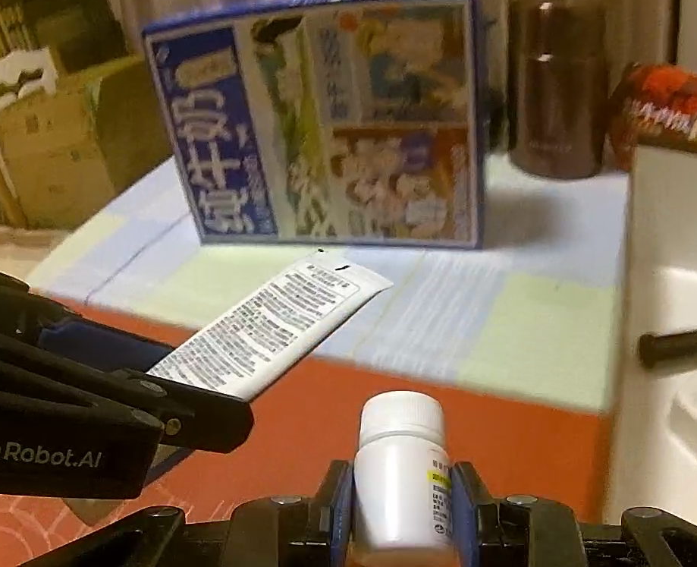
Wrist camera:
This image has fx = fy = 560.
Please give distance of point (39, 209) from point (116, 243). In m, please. Around 0.952 metres
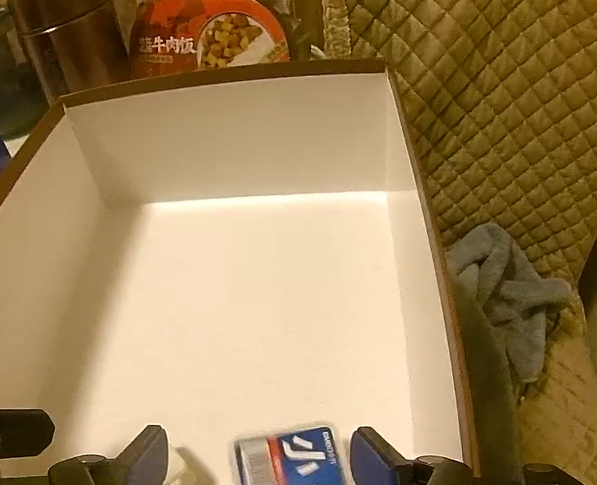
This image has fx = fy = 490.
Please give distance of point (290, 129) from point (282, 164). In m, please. Around 0.033 metres
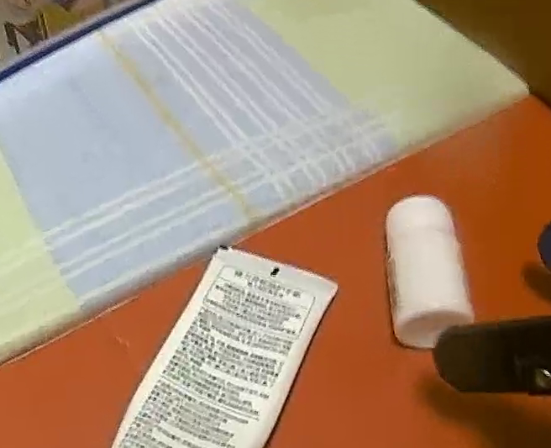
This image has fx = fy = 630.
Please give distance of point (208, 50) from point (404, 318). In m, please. Around 0.167 metres
